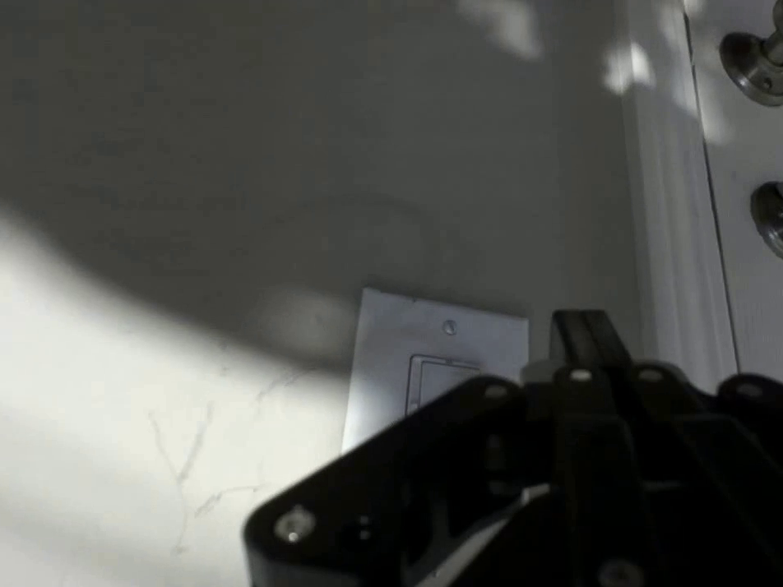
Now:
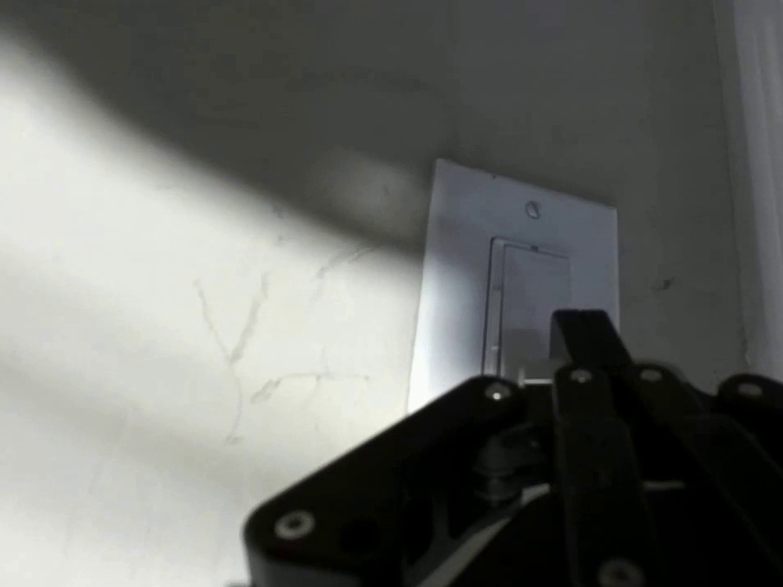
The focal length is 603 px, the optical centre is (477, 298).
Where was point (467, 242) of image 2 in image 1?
[390, 360]
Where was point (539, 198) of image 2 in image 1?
[456, 316]
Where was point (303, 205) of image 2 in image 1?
[244, 339]
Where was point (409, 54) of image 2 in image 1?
[342, 196]
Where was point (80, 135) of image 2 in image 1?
[55, 294]
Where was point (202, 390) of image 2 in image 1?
[153, 508]
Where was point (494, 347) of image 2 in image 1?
hidden
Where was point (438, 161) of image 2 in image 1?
[365, 290]
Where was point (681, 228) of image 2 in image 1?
hidden
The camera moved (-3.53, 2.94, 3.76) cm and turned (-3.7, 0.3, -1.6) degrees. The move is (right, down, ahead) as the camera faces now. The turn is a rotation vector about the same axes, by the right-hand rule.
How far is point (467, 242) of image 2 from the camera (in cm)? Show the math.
Same point in image 1: (390, 360)
Lens distortion: small
Corrected for the turn = (390, 360) rotated by (3.7, -0.3, 1.6) degrees = (386, 318)
Shift in x = 386 − 467 = -81 px
Pixels from centre = 386 − 477 = -91 px
Depth = (focal length × move right − pixels from centre × move ahead) ÷ shift = (603 × (-3.53) − (-91) × 3.76) ÷ (-81) = (-2128.59 − (-342.16)) ÷ (-81) = -1786.43 ÷ (-81) = 22.1 cm
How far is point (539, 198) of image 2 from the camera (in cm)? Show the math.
Same point in image 1: (456, 316)
Lens distortion: small
Corrected for the turn = (456, 316) rotated by (3.7, -0.3, 1.6) degrees = (453, 276)
Shift in x = 453 − 539 = -86 px
Pixels from centre = 453 − 477 = -24 px
Depth = (focal length × move right − pixels from centre × move ahead) ÷ shift = (603 × (-3.53) − (-24) × 3.76) ÷ (-86) = (-2128.59 − (-90.24)) ÷ (-86) = -2038.35 ÷ (-86) = 23.7 cm
